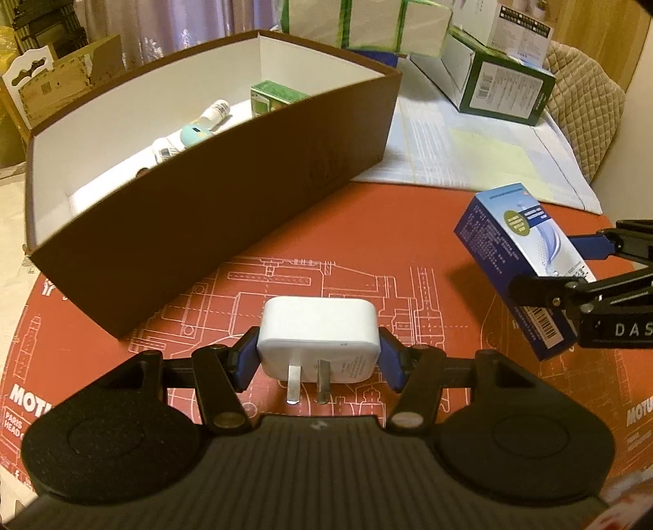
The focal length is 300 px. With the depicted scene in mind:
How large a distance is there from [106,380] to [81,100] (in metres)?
0.350

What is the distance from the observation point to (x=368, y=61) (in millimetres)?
271

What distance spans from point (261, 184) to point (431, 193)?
0.199 meters

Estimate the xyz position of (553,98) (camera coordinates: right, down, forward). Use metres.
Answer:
(0.598, -0.412, 0.519)

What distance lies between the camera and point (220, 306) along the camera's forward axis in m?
0.232

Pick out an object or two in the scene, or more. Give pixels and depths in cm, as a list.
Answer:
- white plug adapter [318, 332]: 12.6 cm
- white bottle [214, 114]: 36.1 cm
- red mat [367, 245]: 27.6 cm
- open brown box [228, 204]: 21.3 cm
- green box [271, 96]: 32.8 cm

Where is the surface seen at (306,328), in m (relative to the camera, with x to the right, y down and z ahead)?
(-0.006, 0.030, 0.127)

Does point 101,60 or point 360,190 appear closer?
point 360,190

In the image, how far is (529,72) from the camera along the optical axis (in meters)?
0.365

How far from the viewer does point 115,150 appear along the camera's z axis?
0.316 m

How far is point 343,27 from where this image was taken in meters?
0.334

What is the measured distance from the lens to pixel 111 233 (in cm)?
14.8

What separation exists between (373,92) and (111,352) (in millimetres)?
320

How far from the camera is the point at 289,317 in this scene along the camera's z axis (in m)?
0.131

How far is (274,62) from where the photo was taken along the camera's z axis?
371 mm

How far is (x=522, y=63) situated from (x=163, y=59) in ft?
1.846

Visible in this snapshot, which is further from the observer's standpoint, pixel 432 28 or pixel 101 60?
pixel 101 60
